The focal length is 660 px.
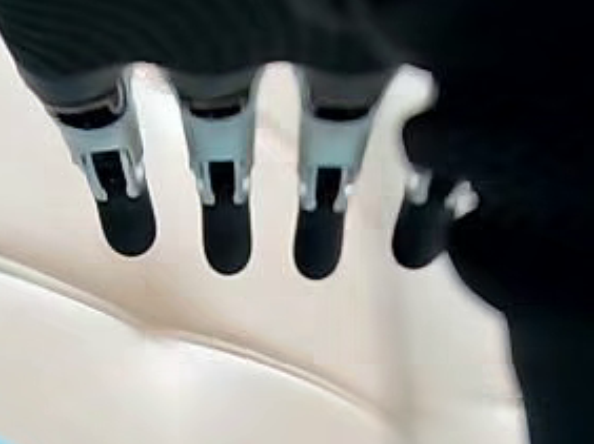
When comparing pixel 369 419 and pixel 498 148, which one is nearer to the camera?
pixel 498 148

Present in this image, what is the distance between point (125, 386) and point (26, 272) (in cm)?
7.8

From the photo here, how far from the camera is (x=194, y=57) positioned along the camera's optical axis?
0.301 feet

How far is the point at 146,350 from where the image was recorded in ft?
1.24

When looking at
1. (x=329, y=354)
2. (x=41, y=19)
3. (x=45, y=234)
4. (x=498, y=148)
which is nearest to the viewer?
(x=498, y=148)

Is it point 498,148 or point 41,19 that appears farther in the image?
point 41,19

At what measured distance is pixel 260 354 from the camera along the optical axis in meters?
0.45

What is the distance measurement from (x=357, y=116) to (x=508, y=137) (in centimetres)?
7.7

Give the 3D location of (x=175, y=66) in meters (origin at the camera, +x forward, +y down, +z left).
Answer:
(0.094, -0.020, 0.016)

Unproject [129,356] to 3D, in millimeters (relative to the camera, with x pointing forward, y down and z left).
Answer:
(368, 76, 96)

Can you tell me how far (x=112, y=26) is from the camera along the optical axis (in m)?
0.09

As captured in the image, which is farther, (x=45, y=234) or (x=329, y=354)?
(x=329, y=354)

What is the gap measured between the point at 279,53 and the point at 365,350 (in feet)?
1.54

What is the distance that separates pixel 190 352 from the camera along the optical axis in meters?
0.40

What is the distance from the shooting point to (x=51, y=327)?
0.34 meters

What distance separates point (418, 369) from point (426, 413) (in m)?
0.04

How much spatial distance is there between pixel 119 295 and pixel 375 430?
0.806ft

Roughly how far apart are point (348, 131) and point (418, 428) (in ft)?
1.56

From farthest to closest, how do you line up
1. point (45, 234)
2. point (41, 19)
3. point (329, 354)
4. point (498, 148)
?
point (329, 354) > point (45, 234) > point (41, 19) > point (498, 148)

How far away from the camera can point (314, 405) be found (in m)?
0.47

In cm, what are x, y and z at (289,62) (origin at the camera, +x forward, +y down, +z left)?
(9.2, -2.0, 0.1)

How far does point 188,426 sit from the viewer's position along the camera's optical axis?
0.38 m

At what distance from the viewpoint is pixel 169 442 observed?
36.3cm
